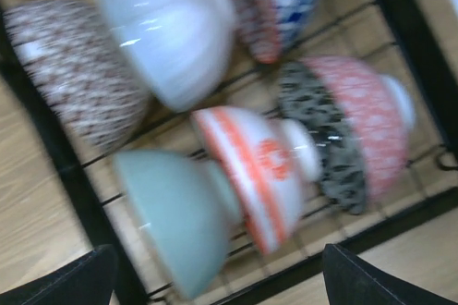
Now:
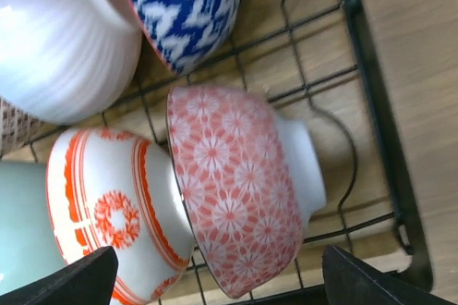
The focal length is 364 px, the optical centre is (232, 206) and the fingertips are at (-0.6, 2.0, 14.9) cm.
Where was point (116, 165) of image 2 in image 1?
[260, 123]
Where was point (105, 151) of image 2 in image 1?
[247, 115]
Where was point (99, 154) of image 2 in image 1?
[246, 117]
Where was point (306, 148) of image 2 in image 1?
[399, 93]
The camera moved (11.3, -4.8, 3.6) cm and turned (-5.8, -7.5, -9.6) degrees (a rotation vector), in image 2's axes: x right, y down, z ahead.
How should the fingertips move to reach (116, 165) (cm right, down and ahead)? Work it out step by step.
Match in image 1: (260, 123)
Lens distortion: small
Corrected for the turn = (260, 123) rotated by (5.8, 7.5, 9.6) degrees = (327, 91)
Parallax in x = 327 - 116 = 211 px
Pixels from centre = 327 - 232 = 95 px
Depth = (focal length × move right - pixels from centre × move ahead) / parallax = (364 × 11.3 - 95 × 3.6) / 211 = (4113.2 - 342) / 211 = 3771.2 / 211 = 17.9 cm
Right of the camera = (x - centre x) × depth / focal length = (116 - 232) × 17.9 / 364 = -5.7 cm
Down from the camera = (y - centre y) × depth / focal length = (165 - 206) × 17.9 / 364 = -2.0 cm
From the fingertips = (right, down, depth) - fingertips = (-5.7, -2.0, 17.9) - (-0.6, 2.0, 14.9) = (-5.1, -4.0, 3.0) cm
Between the fingers? no
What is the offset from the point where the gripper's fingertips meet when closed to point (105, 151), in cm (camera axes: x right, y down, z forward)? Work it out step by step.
Match in image 1: (247, 115)
Lens distortion: small
Corrected for the turn = (247, 115) rotated by (5.8, 7.5, 9.6) degrees = (315, 81)
Parallax in x = 315 - 105 = 210 px
Pixels from centre = 315 - 232 = 83 px
Depth = (focal length × move right - pixels from centre × move ahead) / parallax = (364 × 11.3 - 83 × 3.6) / 210 = (4113.2 - 298.8) / 210 = 3814.4 / 210 = 18.2 cm
Right of the camera = (x - centre x) × depth / focal length = (105 - 232) × 18.2 / 364 = -6.4 cm
Down from the camera = (y - centre y) × depth / focal length = (151 - 206) × 18.2 / 364 = -2.8 cm
From the fingertips = (right, down, depth) - fingertips = (-6.4, -2.8, 18.2) - (-0.6, 2.0, 14.9) = (-5.8, -4.8, 3.3) cm
Between the fingers? no
